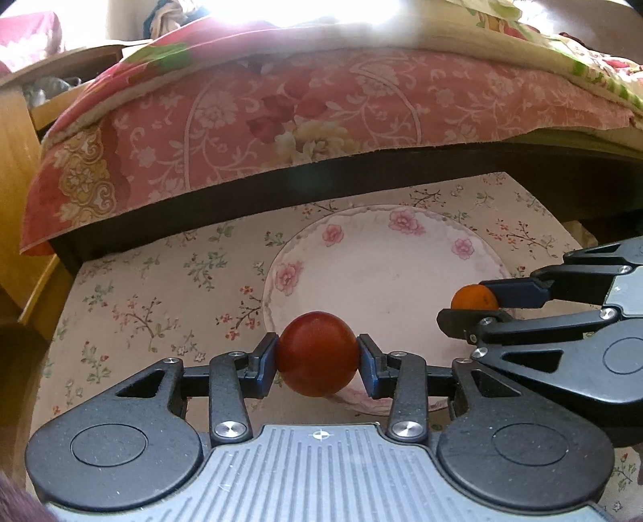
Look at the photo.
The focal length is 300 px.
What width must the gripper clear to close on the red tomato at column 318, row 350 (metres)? 0.038 m
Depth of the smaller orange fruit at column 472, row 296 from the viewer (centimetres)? 16.4 cm
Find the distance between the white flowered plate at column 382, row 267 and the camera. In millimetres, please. 245 mm
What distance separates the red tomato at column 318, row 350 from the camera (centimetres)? 12.7 cm
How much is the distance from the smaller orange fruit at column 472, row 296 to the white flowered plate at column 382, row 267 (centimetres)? 9.2 cm
